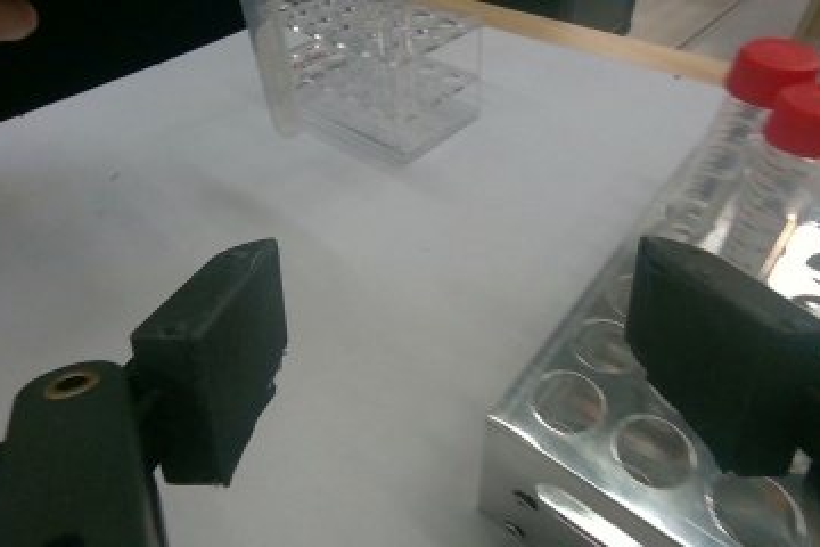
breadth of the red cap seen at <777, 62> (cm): 1.6
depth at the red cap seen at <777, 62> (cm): 13.0
